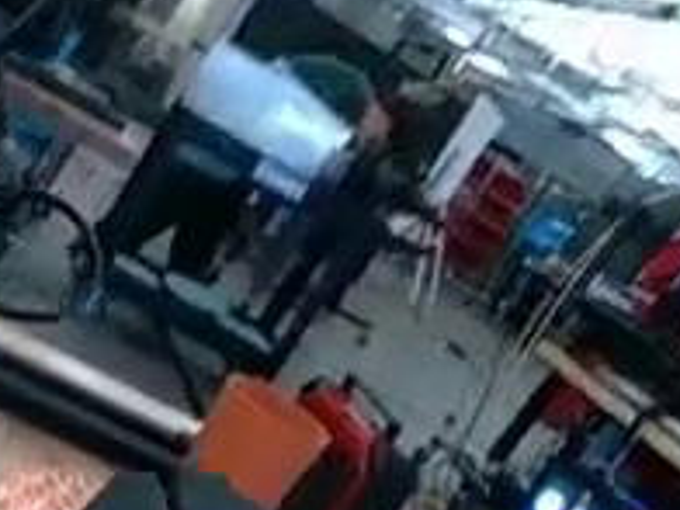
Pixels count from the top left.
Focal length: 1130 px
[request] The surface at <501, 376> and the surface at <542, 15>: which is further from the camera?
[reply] The surface at <542, 15>.
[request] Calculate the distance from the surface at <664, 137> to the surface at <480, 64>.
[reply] 0.82 m.
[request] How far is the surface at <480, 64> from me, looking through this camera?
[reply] 5.21 m.
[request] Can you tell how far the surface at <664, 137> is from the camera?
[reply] 5.27 m.
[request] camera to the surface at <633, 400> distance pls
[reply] 3.76 m.
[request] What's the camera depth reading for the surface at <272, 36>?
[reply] 4.53 m.
